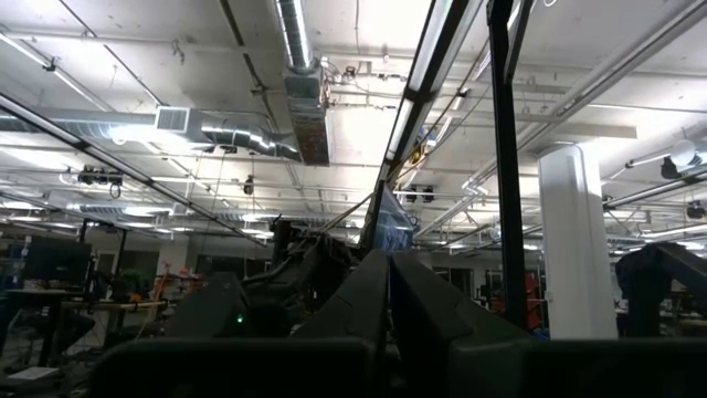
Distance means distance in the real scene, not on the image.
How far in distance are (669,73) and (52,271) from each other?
572.8 cm

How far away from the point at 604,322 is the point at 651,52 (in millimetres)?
2271

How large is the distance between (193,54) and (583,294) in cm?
410.8

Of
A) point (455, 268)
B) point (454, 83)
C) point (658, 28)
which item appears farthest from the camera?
point (455, 268)

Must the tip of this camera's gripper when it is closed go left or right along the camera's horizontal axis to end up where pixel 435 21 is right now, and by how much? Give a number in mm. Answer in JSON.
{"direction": "right", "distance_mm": 369}

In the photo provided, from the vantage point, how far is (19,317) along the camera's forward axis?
3.315 m

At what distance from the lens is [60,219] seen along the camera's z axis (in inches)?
217.12

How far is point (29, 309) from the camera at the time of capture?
3369mm

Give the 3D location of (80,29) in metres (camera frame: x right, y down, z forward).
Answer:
(-2.192, -1.370, 2.810)

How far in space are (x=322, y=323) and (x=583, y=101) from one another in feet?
11.140

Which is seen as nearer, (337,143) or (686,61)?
(686,61)

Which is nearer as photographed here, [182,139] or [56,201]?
[182,139]

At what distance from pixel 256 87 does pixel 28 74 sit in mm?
2140

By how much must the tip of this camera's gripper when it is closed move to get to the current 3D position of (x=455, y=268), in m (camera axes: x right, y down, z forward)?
(1.501, 0.984, 5.355)

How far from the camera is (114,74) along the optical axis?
331.8 cm

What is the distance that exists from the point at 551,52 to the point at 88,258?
473.5 cm

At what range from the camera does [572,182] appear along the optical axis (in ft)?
11.640

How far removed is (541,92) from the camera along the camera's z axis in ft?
9.894

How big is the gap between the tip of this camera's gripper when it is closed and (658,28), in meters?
3.022

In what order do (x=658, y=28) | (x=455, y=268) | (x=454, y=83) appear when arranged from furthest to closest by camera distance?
(x=455, y=268)
(x=454, y=83)
(x=658, y=28)

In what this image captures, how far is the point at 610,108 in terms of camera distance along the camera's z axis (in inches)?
130.14

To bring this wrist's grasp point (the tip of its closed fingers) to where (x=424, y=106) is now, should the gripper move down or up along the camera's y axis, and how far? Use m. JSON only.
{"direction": "up", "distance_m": 0.628}

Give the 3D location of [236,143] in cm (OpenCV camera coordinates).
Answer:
(-120.5, -59.5, 360.4)

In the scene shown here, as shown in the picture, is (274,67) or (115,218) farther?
(115,218)

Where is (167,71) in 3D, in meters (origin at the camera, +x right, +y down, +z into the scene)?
(-1.738, -1.202, 3.264)

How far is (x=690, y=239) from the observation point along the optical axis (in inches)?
207.50

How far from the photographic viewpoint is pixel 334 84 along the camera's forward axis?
306.4 cm
